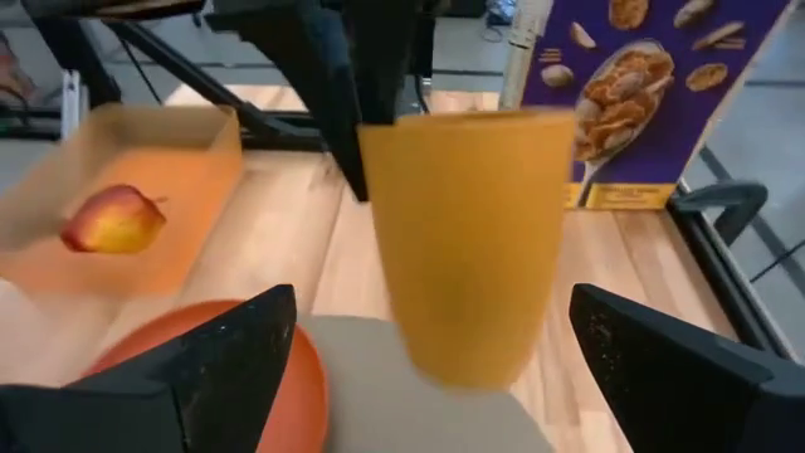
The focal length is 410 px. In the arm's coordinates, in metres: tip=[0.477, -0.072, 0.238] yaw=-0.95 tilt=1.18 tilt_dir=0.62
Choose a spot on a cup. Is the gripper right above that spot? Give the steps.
Cup: at (466, 239)
Spot straight below the gripper: below the image
Gap right in the image ≈ 0.010 m
Gap up in the image ≈ 0.025 m
Image right, in the arm's axes = (cos(yaw), sin(yaw)) = (cos(-0.95), sin(-0.95)) = (0.582, -0.813)
Image up, in the arm's axes = (-sin(yaw), cos(yaw)) = (0.813, 0.582)
Move = gap right · image right + gap up · image up = 0.010 · (0.582, -0.813) + 0.025 · (0.813, 0.582) = (0.026, 0.006) m
Goal = tip + move = (0.477, -0.072) + (0.026, 0.006) = (0.503, -0.066) m
Distance to move = √(0.026² + 0.006²) = 0.027 m
Lined up (within 0.02 m)? 0.027 ≥ 0.02, so no
